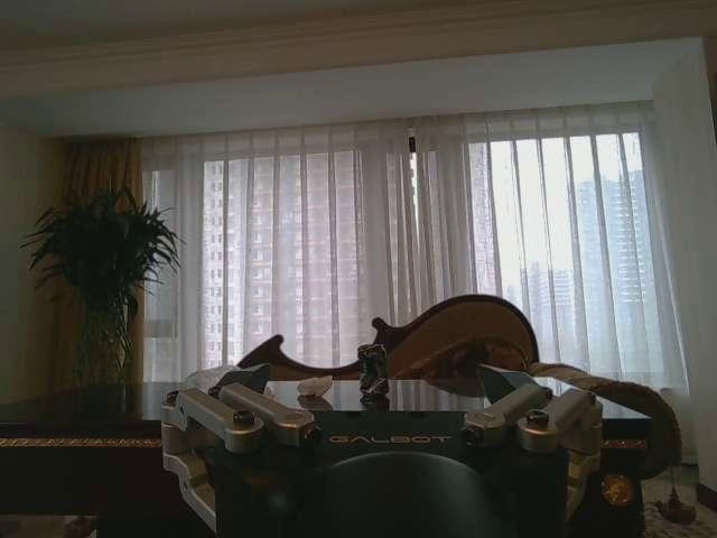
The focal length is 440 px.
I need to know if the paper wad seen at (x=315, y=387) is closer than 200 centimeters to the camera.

Yes.

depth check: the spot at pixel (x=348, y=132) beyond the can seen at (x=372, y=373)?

Yes.

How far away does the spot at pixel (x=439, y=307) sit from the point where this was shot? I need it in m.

2.291 meters.

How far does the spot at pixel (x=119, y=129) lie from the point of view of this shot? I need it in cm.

285.4 centimeters.

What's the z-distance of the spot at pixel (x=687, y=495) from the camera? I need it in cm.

219.3 centimeters.

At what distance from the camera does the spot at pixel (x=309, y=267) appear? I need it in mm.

2979 millimeters.

